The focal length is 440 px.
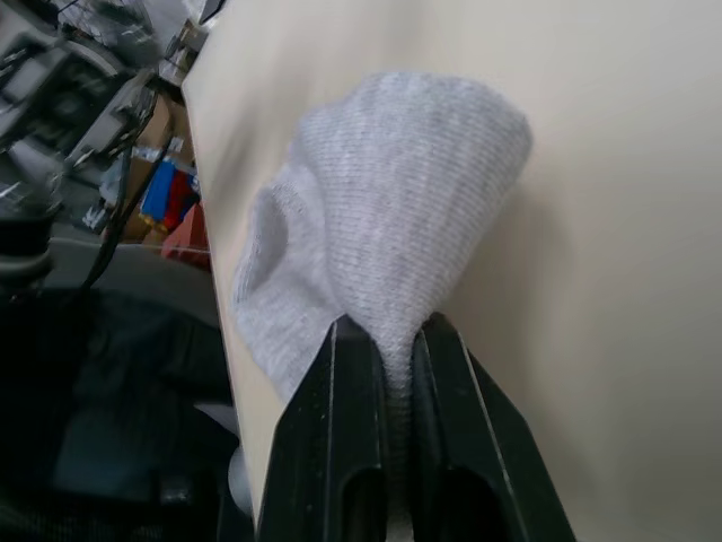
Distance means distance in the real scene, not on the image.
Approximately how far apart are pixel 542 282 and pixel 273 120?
0.846ft

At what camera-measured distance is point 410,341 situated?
0.074m

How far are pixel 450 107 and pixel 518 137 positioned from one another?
0.52 inches

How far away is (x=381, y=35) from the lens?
0.244 meters

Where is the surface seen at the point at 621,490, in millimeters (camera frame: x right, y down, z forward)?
(55, 46, 92)

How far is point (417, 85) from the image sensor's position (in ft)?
0.273

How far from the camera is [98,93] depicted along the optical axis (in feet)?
0.689

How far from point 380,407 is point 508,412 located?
0.74 inches

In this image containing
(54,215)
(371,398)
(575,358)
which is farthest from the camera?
(54,215)

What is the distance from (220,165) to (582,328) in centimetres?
34.1

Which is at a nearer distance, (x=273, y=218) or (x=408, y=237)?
(x=408, y=237)

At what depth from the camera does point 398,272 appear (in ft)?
0.248

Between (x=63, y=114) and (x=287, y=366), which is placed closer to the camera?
(x=287, y=366)

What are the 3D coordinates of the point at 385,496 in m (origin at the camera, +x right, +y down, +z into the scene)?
(0.003, 0.030, 0.059)

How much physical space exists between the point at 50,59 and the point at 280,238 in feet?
0.507

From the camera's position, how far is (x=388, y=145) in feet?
0.264

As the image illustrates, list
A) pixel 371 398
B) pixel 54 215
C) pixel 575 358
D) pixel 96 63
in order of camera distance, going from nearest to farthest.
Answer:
1. pixel 371 398
2. pixel 575 358
3. pixel 96 63
4. pixel 54 215

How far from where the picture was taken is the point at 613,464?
9.4 cm

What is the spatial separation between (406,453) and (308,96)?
0.862 feet

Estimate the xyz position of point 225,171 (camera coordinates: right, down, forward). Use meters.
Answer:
(-0.113, -0.081, 0.369)

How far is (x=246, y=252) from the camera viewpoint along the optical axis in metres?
0.145

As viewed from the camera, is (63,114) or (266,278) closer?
(266,278)

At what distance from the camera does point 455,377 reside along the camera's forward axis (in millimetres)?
67
